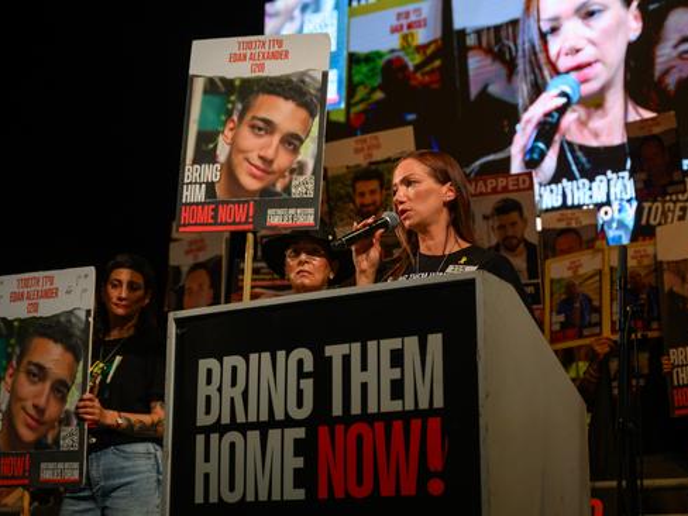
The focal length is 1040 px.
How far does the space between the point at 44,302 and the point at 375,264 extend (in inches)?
60.5

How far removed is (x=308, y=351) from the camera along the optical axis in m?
1.74

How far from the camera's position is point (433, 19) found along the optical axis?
7.28 meters

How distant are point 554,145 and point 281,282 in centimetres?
256

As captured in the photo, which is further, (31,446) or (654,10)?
(654,10)

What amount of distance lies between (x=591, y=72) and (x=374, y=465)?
17.7 feet

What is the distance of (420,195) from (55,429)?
172cm

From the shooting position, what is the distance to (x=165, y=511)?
1817 millimetres

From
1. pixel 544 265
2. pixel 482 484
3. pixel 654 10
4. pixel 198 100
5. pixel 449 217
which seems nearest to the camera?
pixel 482 484

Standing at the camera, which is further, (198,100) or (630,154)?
(630,154)

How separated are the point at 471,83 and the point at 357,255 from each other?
178 inches

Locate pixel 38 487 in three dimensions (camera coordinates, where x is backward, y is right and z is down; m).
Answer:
(-3.60, -1.04, 0.78)

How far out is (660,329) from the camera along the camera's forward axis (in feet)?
15.0

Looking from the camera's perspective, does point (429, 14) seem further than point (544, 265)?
Yes

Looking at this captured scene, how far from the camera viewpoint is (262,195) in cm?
313

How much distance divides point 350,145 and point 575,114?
215 cm

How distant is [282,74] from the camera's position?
3.22m

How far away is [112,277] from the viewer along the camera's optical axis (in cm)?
385

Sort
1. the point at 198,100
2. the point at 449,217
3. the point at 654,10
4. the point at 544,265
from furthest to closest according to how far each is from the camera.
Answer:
the point at 654,10, the point at 544,265, the point at 198,100, the point at 449,217

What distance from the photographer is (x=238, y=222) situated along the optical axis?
3119 mm

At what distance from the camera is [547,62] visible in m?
6.75

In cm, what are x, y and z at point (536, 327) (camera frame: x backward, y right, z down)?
(-177, 33, 12)

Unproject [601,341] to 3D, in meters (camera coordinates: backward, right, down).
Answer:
(-4.26, 1.05, 0.34)
